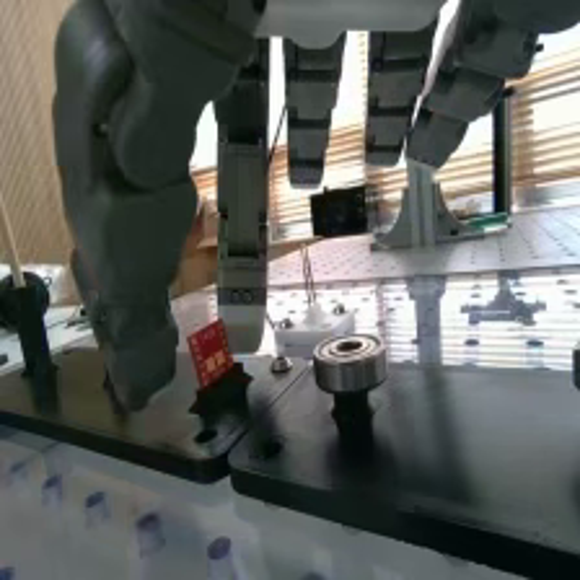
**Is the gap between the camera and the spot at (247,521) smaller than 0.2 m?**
Yes.

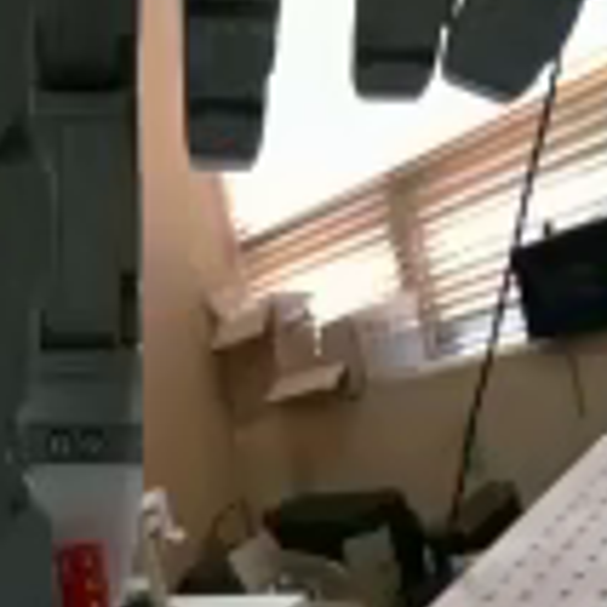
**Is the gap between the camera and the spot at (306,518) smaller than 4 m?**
Yes.

